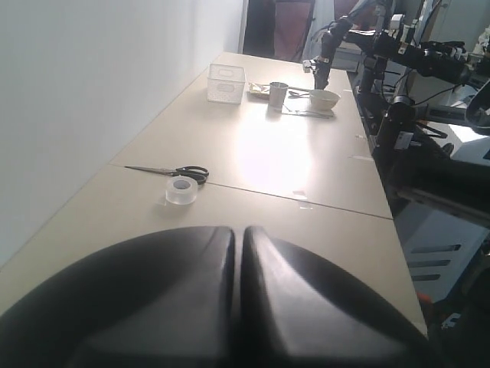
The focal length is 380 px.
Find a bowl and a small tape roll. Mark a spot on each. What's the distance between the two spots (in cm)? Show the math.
Bowl: pixel (324, 100), depth ≈ 137.8 cm
Small tape roll: pixel (181, 192), depth ≈ 77.9 cm
Gap in the image plane ≈ 51.7 cm
Depth gap = 137.8 - 77.9 = 59.9 cm
Straight-line distance = sqrt(gap in the image plane^2 + depth gap^2) = sqrt(51.7^2 + 59.9^2) = 79.1 cm
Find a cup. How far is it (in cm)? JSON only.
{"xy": [278, 90], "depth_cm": 135.0}
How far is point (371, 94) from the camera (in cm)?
157.9
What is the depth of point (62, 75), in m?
0.65
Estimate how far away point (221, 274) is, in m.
0.08
